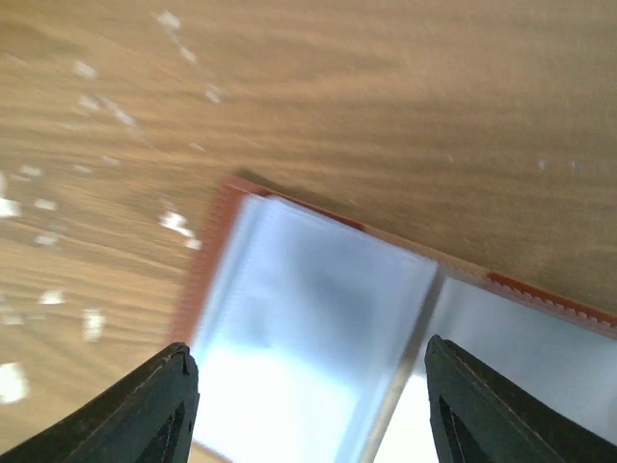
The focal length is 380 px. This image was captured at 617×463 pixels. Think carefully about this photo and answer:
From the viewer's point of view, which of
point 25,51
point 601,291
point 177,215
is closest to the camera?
point 601,291

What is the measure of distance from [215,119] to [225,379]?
102mm

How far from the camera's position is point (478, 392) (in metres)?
0.071

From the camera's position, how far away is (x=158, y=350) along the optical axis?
0.157 metres

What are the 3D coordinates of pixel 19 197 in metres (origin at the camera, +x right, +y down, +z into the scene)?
(-0.136, -0.017, 0.175)

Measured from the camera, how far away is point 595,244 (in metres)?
0.122

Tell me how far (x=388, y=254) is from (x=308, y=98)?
0.218 ft

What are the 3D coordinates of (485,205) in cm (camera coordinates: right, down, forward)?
(6.1, -0.9, 13.0)

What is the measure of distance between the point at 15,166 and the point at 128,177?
2.46 inches

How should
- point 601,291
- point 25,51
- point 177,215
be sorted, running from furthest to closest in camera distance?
point 25,51, point 177,215, point 601,291

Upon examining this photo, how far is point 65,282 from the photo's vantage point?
0.552ft

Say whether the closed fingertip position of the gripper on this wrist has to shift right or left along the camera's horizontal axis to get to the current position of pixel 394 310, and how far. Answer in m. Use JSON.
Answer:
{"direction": "right", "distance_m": 0.029}

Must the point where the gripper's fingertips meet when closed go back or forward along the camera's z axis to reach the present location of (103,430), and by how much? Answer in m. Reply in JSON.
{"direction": "back", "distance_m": 0.037}

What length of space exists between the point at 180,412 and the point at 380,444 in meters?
0.073

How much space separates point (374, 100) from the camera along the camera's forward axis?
5.50 inches

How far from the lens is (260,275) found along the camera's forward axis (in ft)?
0.447

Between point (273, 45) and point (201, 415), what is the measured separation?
14.5cm

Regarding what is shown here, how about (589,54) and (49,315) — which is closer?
(589,54)

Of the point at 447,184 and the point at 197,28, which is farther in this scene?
the point at 197,28

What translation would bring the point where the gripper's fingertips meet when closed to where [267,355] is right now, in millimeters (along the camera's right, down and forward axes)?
(-16, 11, 39)

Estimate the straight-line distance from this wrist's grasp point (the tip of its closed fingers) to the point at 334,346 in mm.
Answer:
36

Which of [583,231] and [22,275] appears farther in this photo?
[22,275]

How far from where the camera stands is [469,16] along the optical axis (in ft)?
0.436

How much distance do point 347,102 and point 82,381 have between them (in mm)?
164

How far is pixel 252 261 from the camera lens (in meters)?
0.136

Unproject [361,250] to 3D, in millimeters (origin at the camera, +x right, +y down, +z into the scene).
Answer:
(18, 6, 135)

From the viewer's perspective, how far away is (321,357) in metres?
0.130
